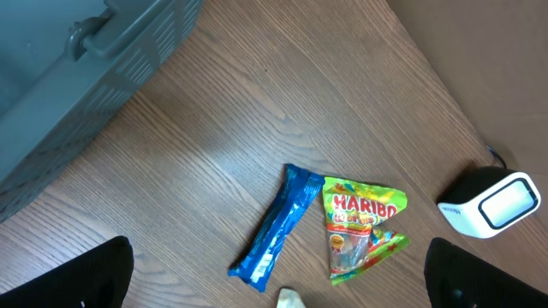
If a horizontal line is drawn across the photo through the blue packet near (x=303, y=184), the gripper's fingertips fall below it.
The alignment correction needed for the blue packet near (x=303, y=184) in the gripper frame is 3.9 centimetres to the right and 13.6 centimetres down.
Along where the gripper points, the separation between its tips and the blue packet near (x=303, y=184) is 26.0 centimetres.
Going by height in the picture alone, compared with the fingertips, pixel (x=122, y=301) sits lower.
